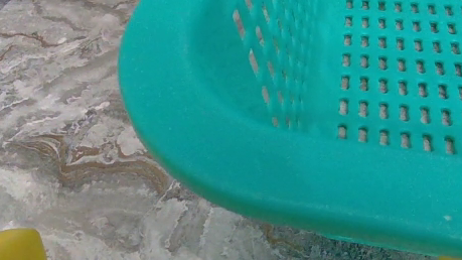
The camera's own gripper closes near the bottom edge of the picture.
Give the straight-line distance between the teal basket at pixel <335, 54> and the tool tip.
[A] 4.9 cm [B] 8.1 cm [C] 22.6 cm [D] 13.6 cm
[D] 13.6 cm

